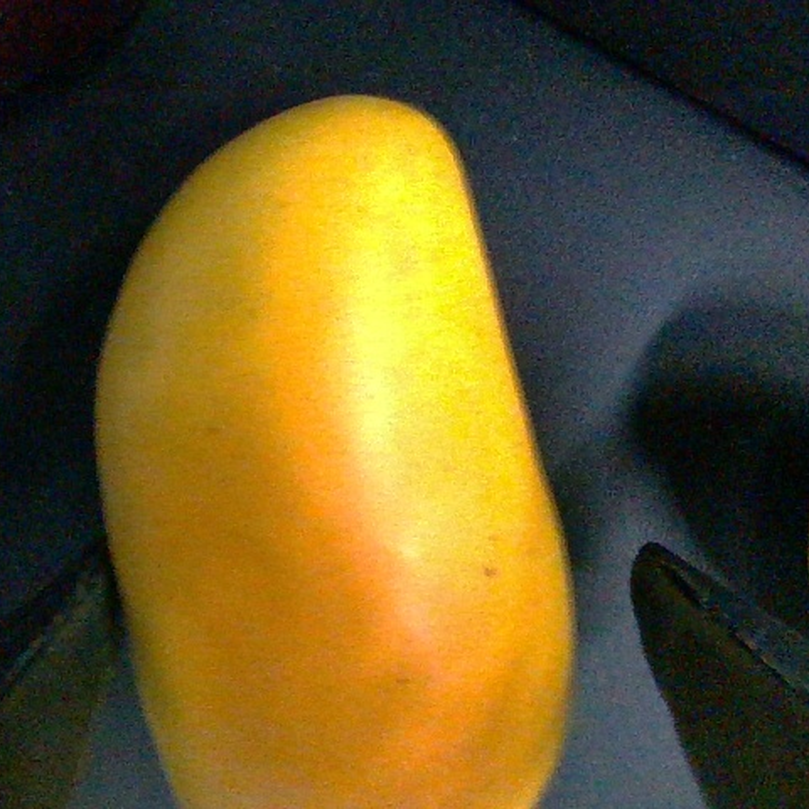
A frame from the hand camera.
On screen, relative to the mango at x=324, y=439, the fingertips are lower.
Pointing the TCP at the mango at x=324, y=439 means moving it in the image up.
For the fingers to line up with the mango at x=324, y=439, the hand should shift 0.8 centimetres to the left.
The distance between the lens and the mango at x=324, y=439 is 7.0 centimetres.
